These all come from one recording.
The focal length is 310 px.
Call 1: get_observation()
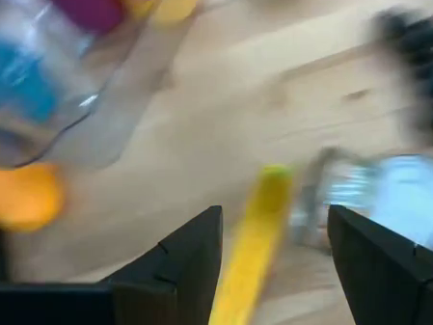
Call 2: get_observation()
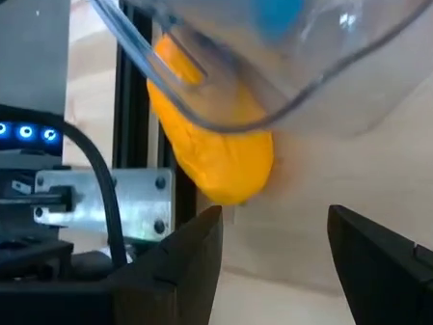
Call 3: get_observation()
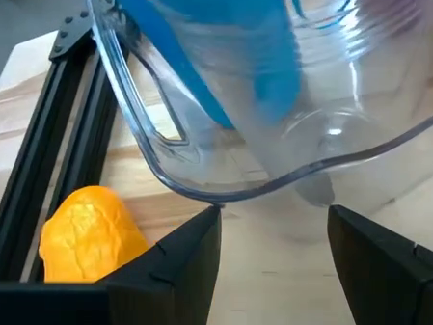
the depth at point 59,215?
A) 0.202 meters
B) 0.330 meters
A) 0.202 meters
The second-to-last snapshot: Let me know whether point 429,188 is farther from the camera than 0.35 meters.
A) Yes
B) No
B) No
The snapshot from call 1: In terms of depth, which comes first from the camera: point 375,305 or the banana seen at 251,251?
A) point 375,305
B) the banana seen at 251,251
A) point 375,305
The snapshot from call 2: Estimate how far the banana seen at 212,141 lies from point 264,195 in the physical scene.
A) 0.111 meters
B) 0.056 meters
B) 0.056 meters
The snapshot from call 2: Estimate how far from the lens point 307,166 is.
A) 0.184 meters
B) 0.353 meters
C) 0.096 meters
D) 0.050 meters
A) 0.184 meters
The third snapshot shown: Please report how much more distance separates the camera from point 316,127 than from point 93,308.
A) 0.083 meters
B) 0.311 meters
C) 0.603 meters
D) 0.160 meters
D) 0.160 meters
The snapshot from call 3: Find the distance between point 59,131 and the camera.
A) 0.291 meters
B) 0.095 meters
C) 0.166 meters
A) 0.291 meters
